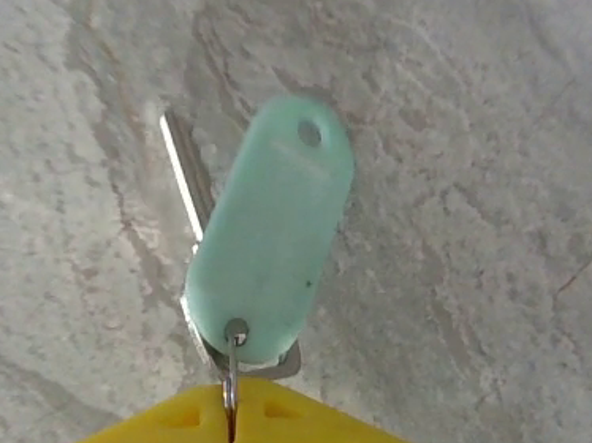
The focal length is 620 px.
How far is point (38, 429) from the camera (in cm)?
12.5
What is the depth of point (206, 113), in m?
0.121
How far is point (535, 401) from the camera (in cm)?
11.2
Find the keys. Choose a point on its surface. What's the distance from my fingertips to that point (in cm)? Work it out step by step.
Where the fingertips would meet: pixel (230, 416), depth ≈ 9.3 cm
Keys: pixel (273, 231), depth ≈ 10.5 cm
Ahead = object depth - fingertip depth = 10.5 - 9.3 = 1.2 cm
Right of the fingertips ≈ 0.7 cm
Down from the fingertips ≈ -2.7 cm
Distance = sqrt(ahead^2 + right^2 + down^2) = sqrt(1.2^2 + 0.7^2 + (-2.7)^2) = 3.0 cm
